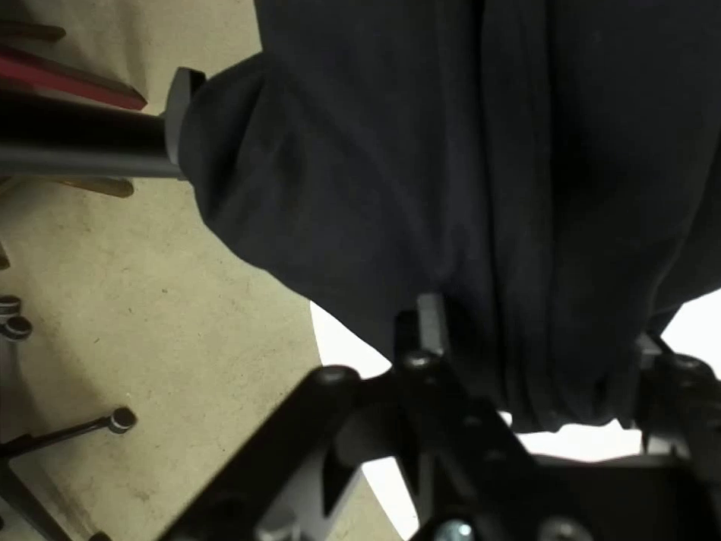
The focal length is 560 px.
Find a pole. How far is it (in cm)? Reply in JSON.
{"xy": [53, 139], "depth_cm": 19.2}
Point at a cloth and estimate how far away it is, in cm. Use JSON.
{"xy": [531, 184], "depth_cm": 12.9}
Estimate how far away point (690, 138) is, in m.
0.13
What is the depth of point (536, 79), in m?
0.13
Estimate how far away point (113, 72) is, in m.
1.33
